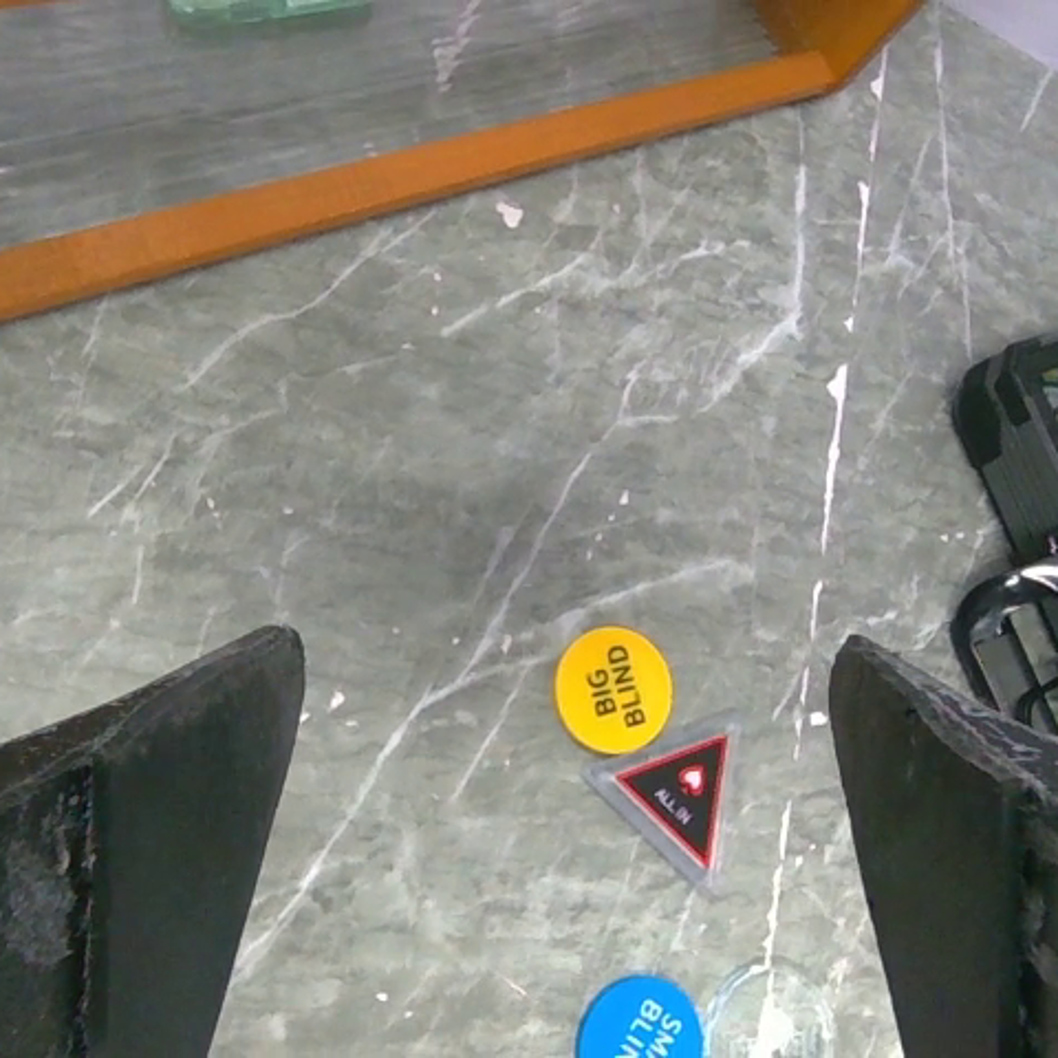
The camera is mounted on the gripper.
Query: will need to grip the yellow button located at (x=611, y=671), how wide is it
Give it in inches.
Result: about 1.9 in
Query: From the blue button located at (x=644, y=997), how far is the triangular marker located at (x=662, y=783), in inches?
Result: about 3.1 in
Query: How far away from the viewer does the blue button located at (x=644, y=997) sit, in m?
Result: about 0.354 m
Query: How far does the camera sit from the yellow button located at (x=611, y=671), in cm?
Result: about 38.0 cm
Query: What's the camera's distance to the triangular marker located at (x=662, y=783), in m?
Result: about 0.373 m
